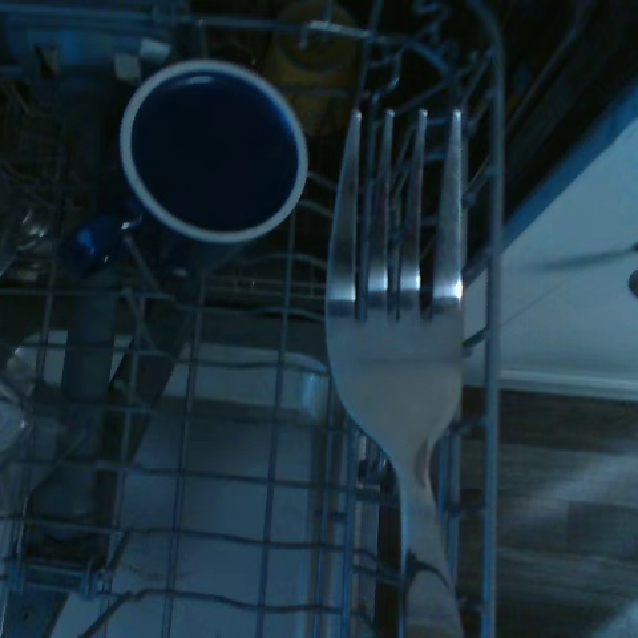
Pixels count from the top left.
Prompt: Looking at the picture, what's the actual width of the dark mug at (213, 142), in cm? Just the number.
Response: 7.3

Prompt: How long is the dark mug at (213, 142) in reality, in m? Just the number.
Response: 0.105

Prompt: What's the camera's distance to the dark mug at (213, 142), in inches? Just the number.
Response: 14.3

